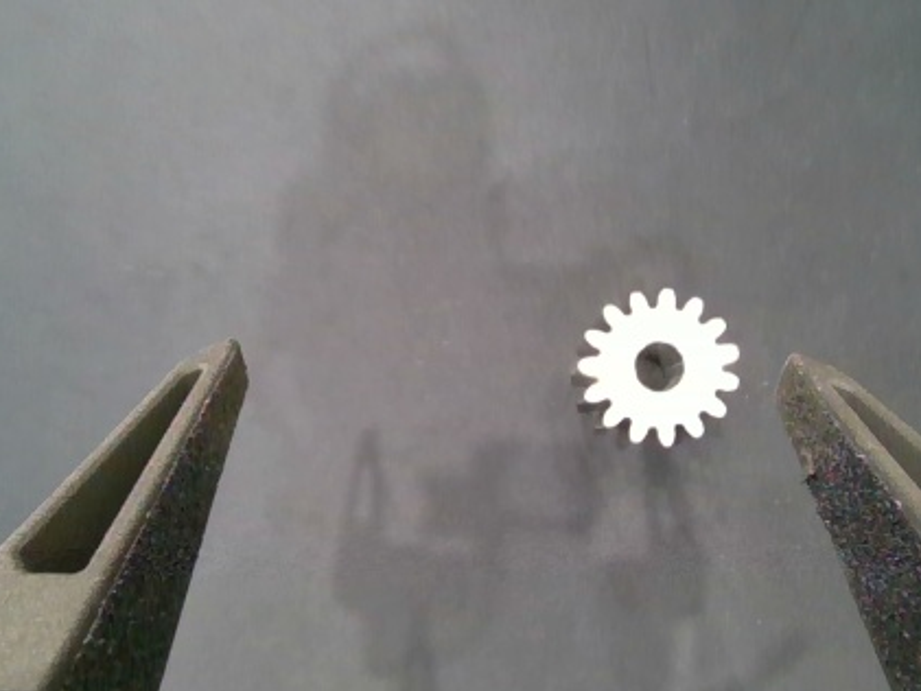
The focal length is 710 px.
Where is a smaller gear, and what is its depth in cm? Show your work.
Pixel: (659, 364)
Edges: (578, 367), (725, 367)
Apparent size = 725 - 578 = 147 px
Physical size ~ 4.7 cm
Depth = focal length * physical size / apparent size = 710 * 4.7 / 147 = 22.7 cm
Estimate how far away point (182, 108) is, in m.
0.274
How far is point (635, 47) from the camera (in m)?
0.265
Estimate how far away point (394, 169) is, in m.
0.268
